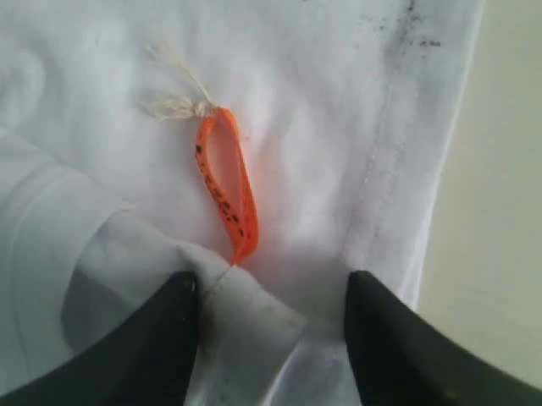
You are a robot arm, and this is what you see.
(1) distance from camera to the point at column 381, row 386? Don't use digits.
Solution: nine centimetres
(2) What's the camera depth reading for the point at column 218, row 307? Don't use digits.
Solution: eleven centimetres
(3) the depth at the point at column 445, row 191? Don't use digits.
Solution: thirteen centimetres
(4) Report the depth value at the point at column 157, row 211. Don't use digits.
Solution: fourteen centimetres
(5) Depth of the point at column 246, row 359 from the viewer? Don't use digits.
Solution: eleven centimetres
